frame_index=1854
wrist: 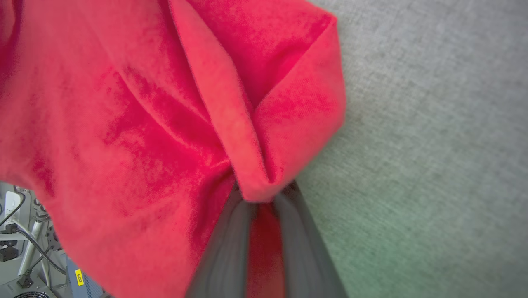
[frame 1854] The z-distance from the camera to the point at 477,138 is 75 millimetres.
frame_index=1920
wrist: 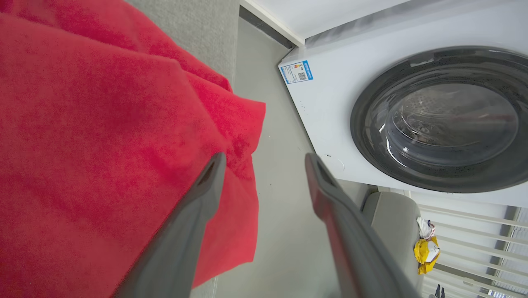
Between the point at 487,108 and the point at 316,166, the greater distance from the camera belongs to the point at 487,108.
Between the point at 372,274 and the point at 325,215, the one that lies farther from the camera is the point at 325,215.
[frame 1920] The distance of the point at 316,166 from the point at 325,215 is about 22 millimetres.
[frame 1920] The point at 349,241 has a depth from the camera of 62 millimetres.
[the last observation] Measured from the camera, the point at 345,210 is 72 millimetres away.
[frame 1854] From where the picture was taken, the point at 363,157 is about 86 millimetres away.
